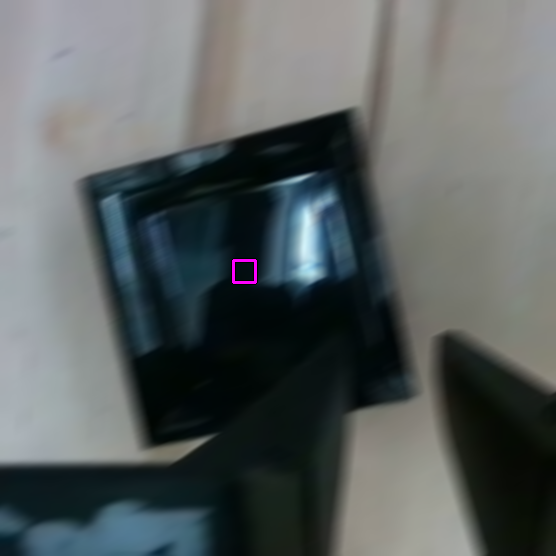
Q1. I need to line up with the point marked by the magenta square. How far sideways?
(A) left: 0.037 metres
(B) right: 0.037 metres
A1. A

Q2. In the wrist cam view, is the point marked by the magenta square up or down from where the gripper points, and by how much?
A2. up: 0.014 metres

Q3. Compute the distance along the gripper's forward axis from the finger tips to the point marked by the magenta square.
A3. 0.019 metres

